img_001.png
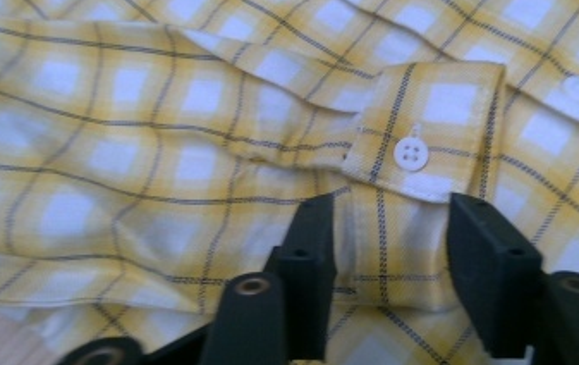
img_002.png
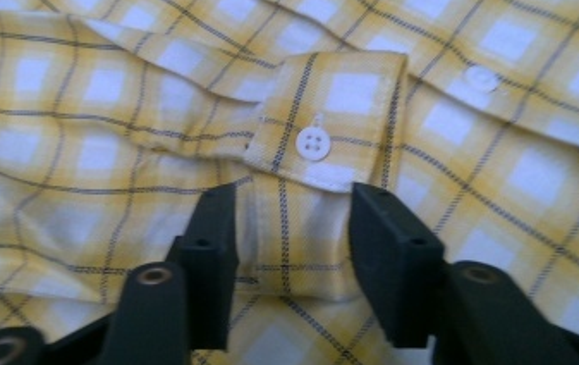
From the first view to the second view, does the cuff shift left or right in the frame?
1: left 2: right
1

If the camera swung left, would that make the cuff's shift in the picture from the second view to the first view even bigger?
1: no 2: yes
2

